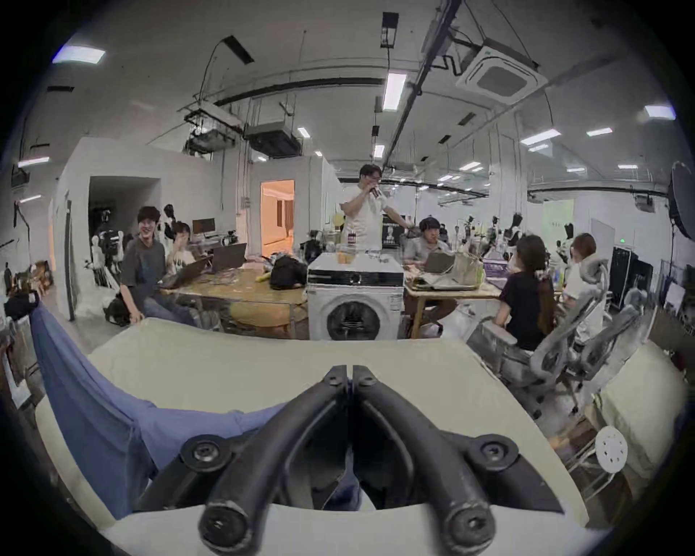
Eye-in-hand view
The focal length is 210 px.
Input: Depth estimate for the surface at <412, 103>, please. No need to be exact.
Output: I'd estimate 290 cm.
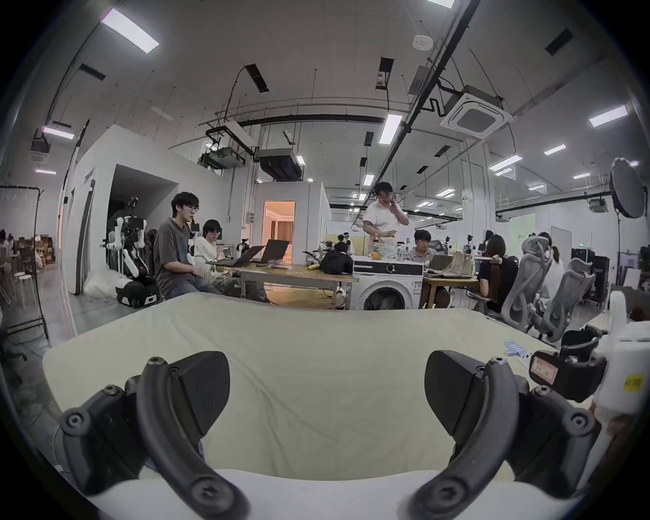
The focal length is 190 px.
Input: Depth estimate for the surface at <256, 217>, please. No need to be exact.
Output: I'd estimate 627 cm.
